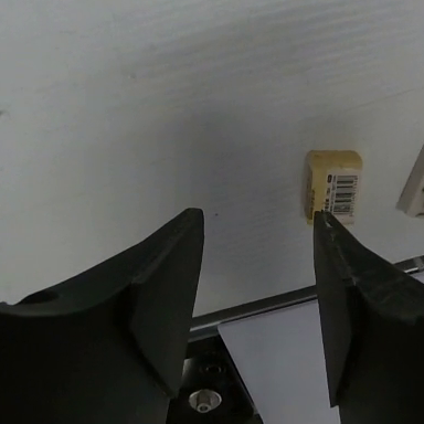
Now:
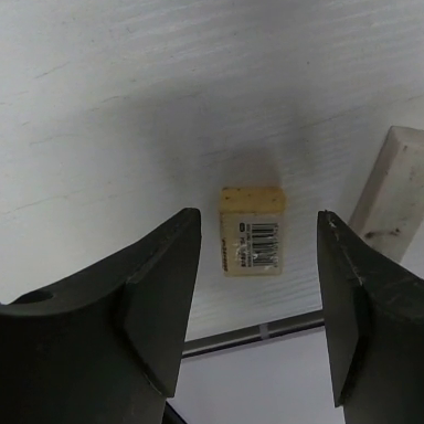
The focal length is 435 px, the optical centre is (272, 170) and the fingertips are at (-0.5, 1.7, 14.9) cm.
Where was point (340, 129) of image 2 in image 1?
[403, 103]
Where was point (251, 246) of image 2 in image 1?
[334, 196]
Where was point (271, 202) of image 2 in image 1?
[351, 159]
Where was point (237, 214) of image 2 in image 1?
[326, 167]
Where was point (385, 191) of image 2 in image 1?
out of view
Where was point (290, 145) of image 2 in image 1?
[364, 115]
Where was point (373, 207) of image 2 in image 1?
out of view
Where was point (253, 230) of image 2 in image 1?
[338, 181]
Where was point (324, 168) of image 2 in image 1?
[391, 133]
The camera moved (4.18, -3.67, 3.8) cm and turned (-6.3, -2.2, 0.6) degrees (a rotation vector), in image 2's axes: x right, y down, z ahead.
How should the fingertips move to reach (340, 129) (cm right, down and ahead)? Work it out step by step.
In image 1: (403, 103)
Lens distortion: small
Corrected for the turn = (403, 103) rotated by (6.3, 2.2, -0.6) degrees = (424, 50)
Shift in x = 424 - 340 = 84 px
Pixels from centre = 424 - 272 = 152 px
Depth = (focal length × move right - pixels from centre × move ahead) / shift = (435 × 4.18 - 152 × 3.8) / 84 = (1818.3 - 577.6) / 84 = 1240.7 / 84 = 14.8 cm
Right of the camera = (x - centre x) × depth / focal length = (340 - 272) × 14.8 / 435 = 2.3 cm
Down from the camera = (y - centre y) × depth / focal length = (129 - 170) × 14.8 / 435 = -1.4 cm
From the fingertips = (right, down, depth) - fingertips = (2.3, -1.4, 14.8) - (-0.5, 1.7, 14.9) = (2.8, -3.1, -0.1) cm
Between the fingers? no
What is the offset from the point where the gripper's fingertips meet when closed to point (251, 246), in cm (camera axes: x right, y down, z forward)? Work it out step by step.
In image 1: (334, 196)
Lens distortion: small
Corrected for the turn = (334, 196) rotated by (6.3, 2.2, -0.6) degrees = (351, 147)
Shift in x = 351 - 251 = 100 px
Pixels from centre = 351 - 272 = 79 px
Depth = (focal length × move right - pixels from centre × move ahead) / shift = (435 × 4.18 - 79 × 3.8) / 100 = (1818.3 - 300.2) / 100 = 1518.1 / 100 = 15.2 cm
Right of the camera = (x - centre x) × depth / focal length = (251 - 272) × 15.2 / 435 = -0.7 cm
Down from the camera = (y - centre y) × depth / focal length = (246 - 170) × 15.2 / 435 = 2.7 cm
From the fingertips = (right, down, depth) - fingertips = (-0.7, 2.7, 15.2) - (-0.5, 1.7, 14.9) = (-0.2, 1.0, 0.3) cm
Between the fingers? yes
